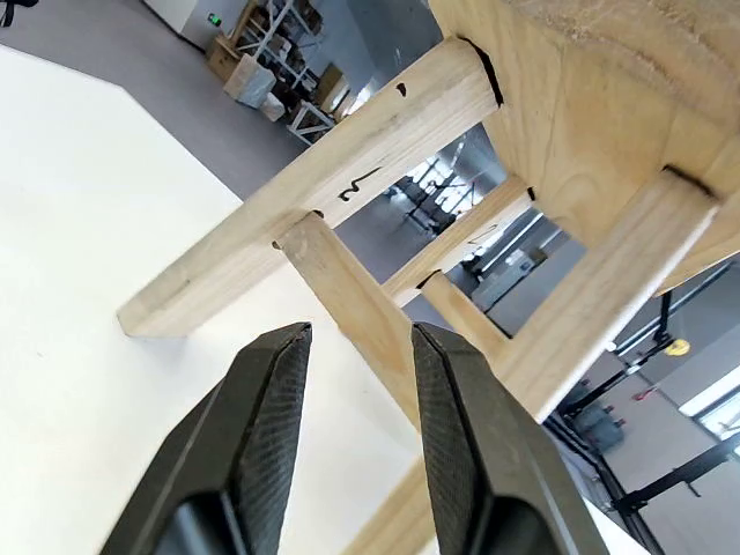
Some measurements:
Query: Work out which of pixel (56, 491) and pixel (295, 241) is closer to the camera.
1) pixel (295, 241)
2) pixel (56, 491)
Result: 2)
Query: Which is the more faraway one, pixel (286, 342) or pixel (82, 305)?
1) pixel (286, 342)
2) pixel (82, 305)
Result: 2)
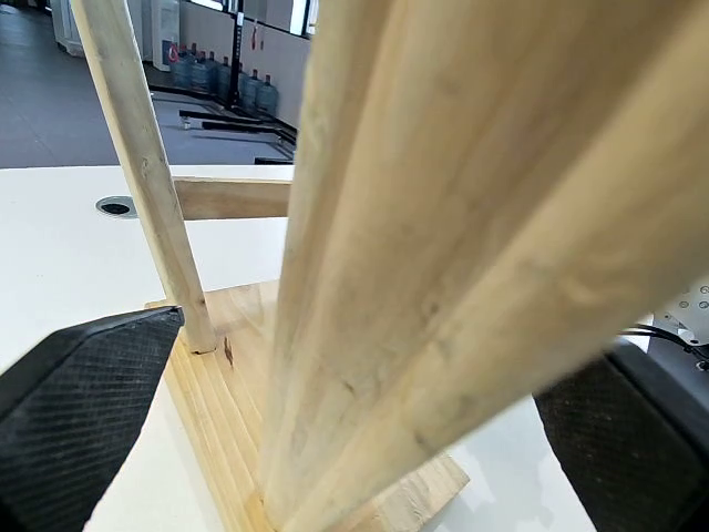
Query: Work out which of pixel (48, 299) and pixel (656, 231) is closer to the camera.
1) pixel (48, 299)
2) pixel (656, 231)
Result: 2)
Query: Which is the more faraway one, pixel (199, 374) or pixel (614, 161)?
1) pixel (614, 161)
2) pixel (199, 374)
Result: 2)
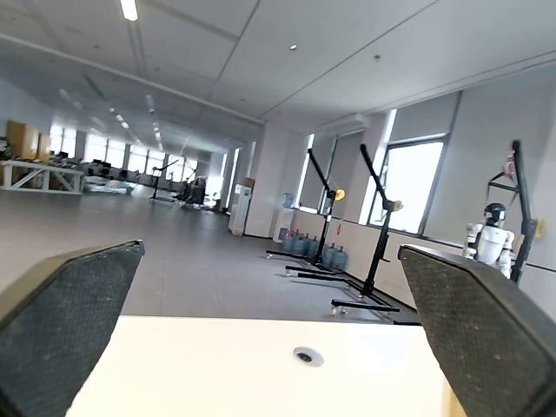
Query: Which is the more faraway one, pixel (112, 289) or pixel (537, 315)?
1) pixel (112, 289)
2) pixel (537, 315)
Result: 1)
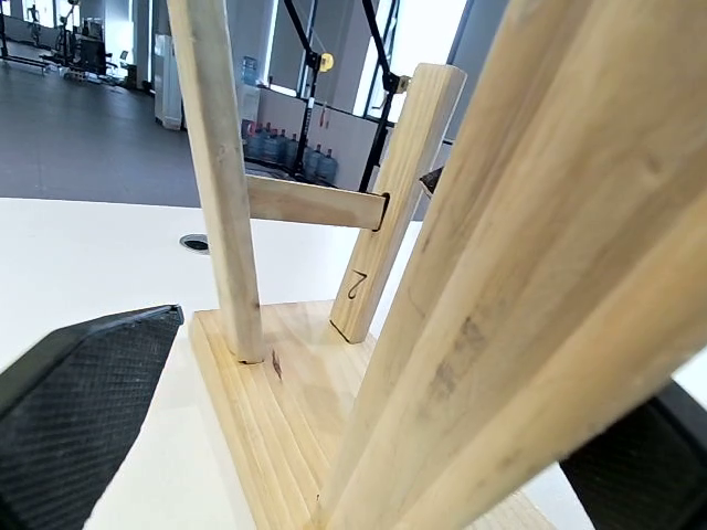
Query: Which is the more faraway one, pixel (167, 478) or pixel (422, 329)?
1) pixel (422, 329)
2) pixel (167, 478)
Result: 2)
